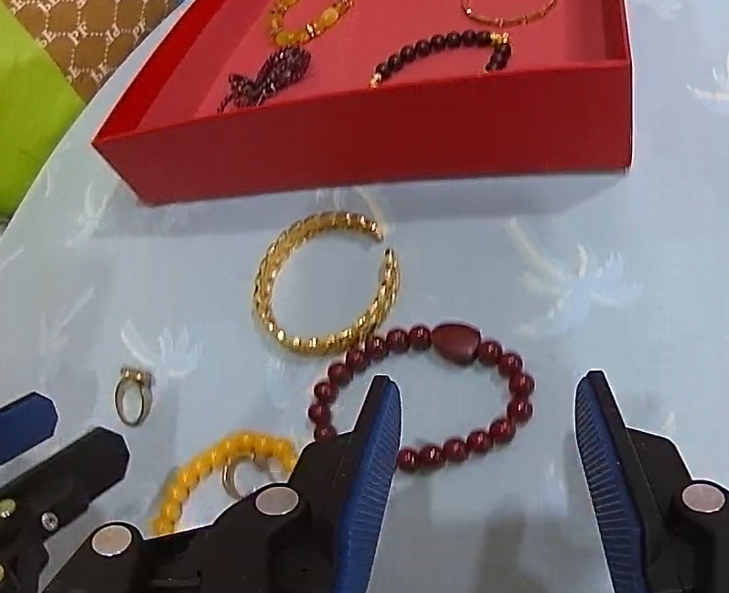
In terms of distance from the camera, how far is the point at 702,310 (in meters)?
0.155

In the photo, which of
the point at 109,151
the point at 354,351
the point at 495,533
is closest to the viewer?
the point at 495,533

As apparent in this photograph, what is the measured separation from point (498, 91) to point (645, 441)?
12.4 centimetres

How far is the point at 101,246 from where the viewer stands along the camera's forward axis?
28.7 cm

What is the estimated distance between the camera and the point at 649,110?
0.201m

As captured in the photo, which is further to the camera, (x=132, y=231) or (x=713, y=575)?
(x=132, y=231)

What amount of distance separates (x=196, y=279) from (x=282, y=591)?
0.191m

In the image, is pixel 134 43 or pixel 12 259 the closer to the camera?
pixel 12 259

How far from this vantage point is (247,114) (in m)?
0.208

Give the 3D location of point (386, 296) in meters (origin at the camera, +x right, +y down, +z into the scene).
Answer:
(0.008, 0.000, 0.197)

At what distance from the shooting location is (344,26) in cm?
31.1

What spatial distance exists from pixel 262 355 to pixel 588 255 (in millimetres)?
123

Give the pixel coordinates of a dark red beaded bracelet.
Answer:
(425, 403)

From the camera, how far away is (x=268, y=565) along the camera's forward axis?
72 mm

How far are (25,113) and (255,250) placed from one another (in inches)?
10.69

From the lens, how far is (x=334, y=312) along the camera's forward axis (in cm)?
20.8

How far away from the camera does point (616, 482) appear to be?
8.3 cm

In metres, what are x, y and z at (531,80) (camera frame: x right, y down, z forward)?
(0.051, -0.068, 0.164)
